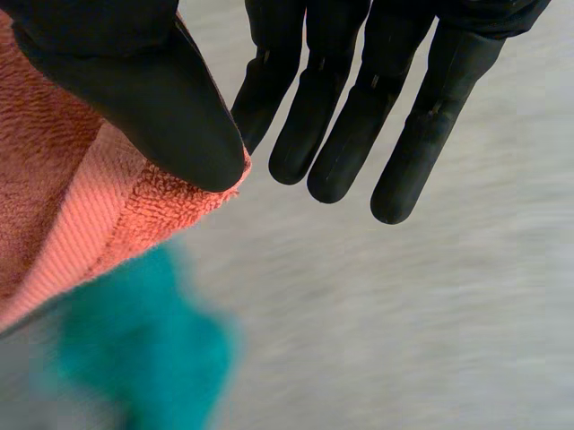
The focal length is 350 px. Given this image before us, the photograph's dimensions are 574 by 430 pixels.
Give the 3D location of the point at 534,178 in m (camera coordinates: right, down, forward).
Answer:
(0.409, -0.055, 0.572)

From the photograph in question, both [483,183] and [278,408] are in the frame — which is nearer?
[483,183]

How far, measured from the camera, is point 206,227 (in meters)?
0.63

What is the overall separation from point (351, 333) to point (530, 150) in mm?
447

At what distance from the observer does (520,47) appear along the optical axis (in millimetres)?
511

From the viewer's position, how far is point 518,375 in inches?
27.60

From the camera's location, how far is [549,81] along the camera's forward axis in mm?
524

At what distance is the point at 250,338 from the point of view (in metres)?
0.71

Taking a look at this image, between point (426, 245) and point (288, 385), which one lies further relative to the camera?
point (288, 385)

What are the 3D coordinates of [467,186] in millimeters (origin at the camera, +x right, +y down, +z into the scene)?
(305, -42, 583)

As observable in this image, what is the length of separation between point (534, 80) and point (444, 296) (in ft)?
1.26

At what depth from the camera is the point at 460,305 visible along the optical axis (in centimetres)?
65.7

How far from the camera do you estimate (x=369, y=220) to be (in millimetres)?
612

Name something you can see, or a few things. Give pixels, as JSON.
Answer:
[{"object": "green cloth", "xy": [134, 341]}]

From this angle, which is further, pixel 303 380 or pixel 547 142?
pixel 303 380

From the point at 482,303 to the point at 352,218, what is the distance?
0.30 metres

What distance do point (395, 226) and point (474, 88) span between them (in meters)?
0.25

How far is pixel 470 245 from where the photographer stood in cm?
61.7
